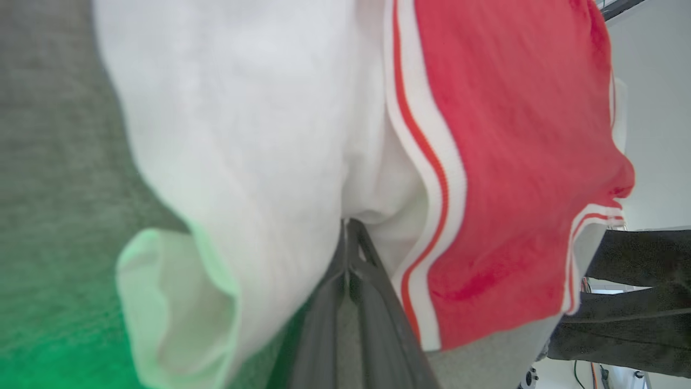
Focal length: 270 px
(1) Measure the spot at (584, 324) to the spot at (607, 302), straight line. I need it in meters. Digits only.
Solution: 0.079
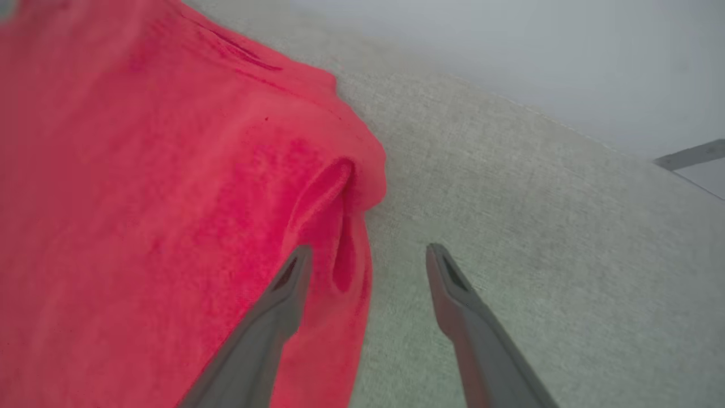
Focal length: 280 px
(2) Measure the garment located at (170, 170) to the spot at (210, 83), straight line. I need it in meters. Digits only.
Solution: 0.076
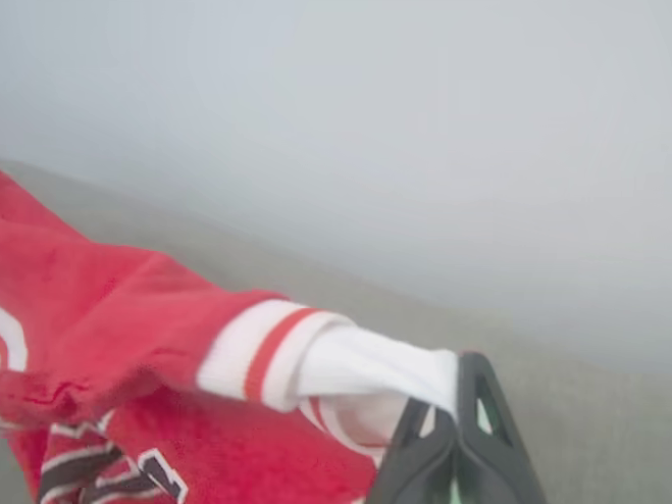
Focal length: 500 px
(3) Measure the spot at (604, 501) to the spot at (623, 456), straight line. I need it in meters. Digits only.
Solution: 0.029
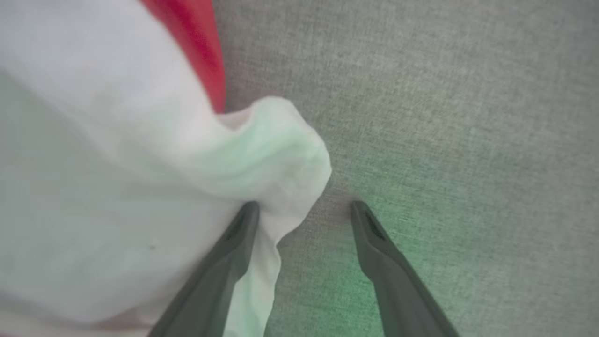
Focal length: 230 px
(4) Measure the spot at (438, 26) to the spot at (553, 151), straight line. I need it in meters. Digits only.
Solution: 0.084
